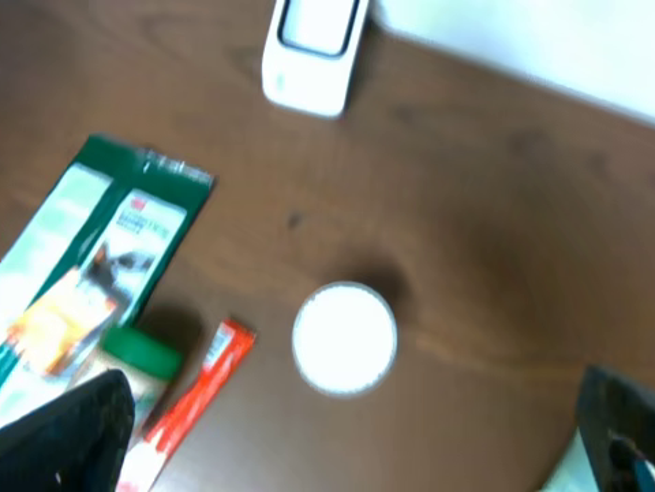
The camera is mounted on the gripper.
sideways move to the barcode at 221,340 (inches) = left 4.5
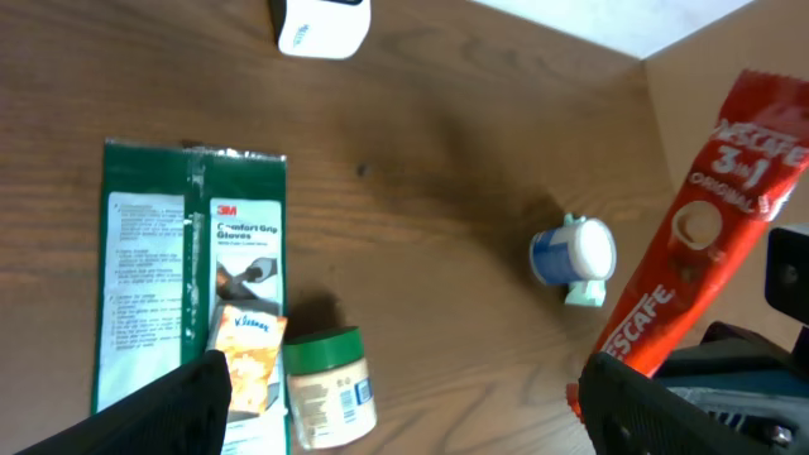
sideways move to the green packet at 192,254 (inches) = left 6.8
